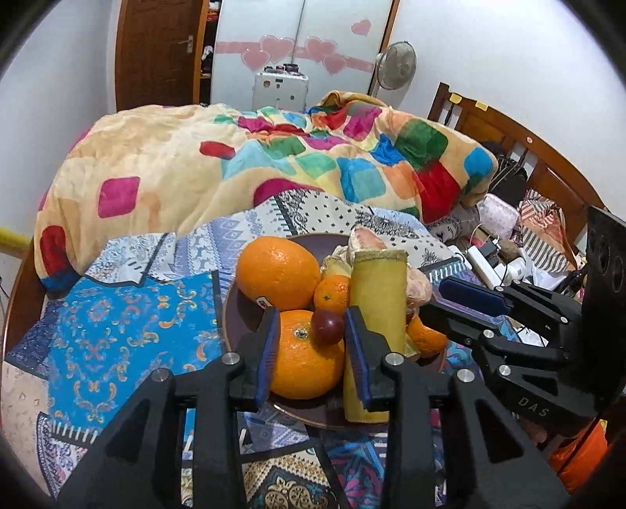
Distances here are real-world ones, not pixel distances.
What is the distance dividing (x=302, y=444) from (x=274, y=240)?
14.9cm

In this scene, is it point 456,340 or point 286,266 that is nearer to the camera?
point 456,340

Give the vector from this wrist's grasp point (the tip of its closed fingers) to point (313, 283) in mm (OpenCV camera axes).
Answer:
(0, -13, 40)

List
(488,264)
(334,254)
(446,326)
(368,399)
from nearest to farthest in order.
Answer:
1. (368,399)
2. (446,326)
3. (334,254)
4. (488,264)

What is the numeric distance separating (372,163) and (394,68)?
51.46 inches

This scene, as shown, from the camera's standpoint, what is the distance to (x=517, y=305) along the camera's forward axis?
12.8 centimetres

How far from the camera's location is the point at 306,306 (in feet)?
0.55

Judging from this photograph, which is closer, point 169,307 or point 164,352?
point 164,352

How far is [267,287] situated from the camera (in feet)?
0.52

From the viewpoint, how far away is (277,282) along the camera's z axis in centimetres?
15.9

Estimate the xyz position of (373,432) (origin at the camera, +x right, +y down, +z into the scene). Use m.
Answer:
(0.044, 0.133, 0.138)

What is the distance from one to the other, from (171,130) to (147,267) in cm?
45.0

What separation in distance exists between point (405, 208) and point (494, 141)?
41.02 inches

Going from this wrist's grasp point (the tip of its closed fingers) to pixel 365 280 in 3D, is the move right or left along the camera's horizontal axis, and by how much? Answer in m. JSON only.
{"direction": "right", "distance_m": 0.030}

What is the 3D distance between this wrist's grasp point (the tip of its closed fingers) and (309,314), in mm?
24

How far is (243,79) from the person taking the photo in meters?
1.41

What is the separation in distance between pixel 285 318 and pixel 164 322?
0.378ft

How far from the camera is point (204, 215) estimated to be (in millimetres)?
348

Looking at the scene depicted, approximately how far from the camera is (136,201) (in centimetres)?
32.5

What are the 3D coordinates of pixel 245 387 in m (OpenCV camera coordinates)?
(-0.022, 0.044, 0.068)

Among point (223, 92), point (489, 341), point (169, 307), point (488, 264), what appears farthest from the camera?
point (223, 92)

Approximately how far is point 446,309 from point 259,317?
0.14 metres

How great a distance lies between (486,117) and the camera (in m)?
0.95

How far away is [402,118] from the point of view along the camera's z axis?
629 mm

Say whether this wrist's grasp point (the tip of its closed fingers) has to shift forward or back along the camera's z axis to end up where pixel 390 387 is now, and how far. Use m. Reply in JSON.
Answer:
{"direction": "back", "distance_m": 0.064}

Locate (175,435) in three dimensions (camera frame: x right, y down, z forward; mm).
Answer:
(-43, 56, 49)

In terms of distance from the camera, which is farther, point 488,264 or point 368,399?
point 488,264
